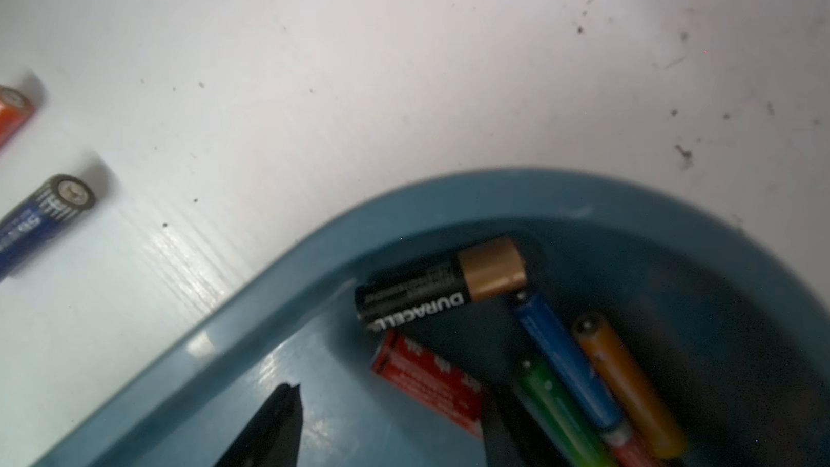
Query: Sideways, where's the red battery near (428, 379) compared to the fingertips?
Result: right by 13 mm
Query: how far left or right do the fingers have to go to be in line with the dark blue battery near (62, 199)
Result: left by 98 mm
Query: What distance along the pointing axis separates the jaws from the dark blue battery near (62, 199)?
Result: 32 mm
